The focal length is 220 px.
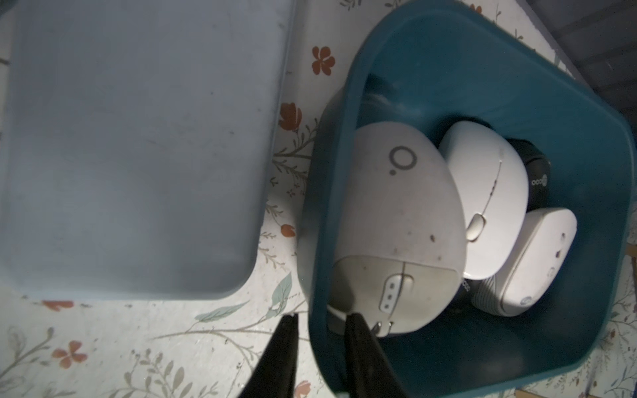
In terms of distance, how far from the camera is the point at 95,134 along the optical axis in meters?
0.080

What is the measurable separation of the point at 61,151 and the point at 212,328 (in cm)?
10.3

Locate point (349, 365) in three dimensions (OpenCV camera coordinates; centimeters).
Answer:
(1.1, 5.6, 8.0)

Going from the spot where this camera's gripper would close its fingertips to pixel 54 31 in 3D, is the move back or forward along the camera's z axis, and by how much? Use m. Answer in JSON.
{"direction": "back", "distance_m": 0.021}

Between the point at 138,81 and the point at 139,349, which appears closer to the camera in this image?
the point at 138,81

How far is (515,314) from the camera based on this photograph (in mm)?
181

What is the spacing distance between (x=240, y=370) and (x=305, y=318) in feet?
0.154

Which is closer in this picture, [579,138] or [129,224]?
[129,224]

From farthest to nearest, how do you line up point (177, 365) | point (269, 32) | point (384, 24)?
1. point (177, 365)
2. point (269, 32)
3. point (384, 24)

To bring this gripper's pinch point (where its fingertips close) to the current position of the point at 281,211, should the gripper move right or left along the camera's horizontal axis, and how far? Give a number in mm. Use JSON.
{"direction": "left", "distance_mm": 23}

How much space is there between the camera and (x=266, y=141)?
0.102m

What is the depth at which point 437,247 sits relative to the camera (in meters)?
0.085

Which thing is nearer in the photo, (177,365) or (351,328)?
(351,328)

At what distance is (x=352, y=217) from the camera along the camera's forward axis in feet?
0.283

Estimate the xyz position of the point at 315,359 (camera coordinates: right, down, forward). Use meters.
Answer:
(-0.001, 0.054, 0.081)

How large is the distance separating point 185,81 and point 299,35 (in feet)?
0.249

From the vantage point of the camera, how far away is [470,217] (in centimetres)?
12.8

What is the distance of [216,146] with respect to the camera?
0.094 m

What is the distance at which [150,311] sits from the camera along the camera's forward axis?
11.7 centimetres

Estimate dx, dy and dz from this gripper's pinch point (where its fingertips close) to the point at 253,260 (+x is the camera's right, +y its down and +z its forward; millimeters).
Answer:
(-31, -23, 12)

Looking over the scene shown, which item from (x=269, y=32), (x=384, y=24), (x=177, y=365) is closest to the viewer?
(x=384, y=24)

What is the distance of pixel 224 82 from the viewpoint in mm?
93

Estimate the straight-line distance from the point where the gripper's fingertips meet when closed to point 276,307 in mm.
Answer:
55

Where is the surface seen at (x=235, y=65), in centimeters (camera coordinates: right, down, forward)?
(-3.5, -5.3, 9.4)

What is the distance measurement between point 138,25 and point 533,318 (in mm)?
306

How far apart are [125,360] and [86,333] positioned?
0.022 m
